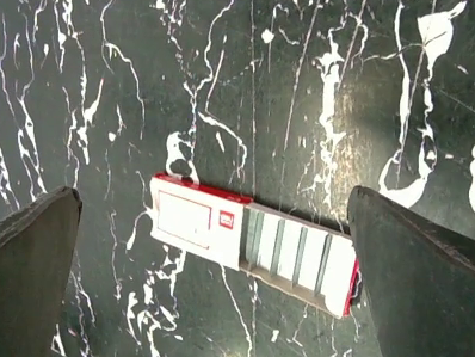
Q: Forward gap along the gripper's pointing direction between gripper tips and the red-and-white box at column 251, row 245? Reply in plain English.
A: Roughly 1.5 inches.
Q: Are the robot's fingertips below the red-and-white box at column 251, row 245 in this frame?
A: No.
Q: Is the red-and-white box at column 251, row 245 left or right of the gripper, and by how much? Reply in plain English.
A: It comes to 0.7 inches right.
